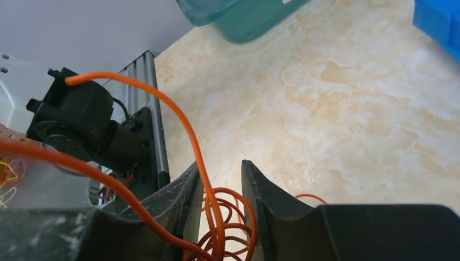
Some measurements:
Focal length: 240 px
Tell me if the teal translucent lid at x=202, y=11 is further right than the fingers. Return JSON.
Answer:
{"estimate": false}
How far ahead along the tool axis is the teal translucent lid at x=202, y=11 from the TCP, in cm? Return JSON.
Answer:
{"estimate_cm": 26.1}
